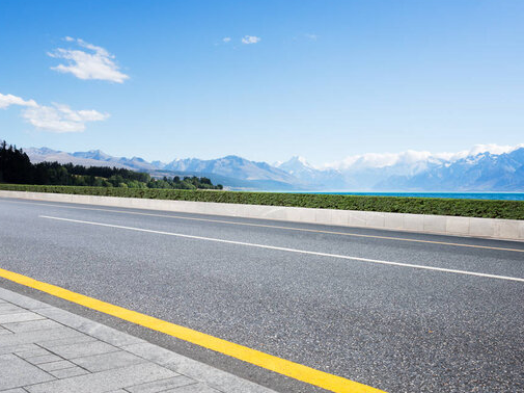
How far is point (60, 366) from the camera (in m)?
2.883
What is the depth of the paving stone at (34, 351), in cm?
308.2
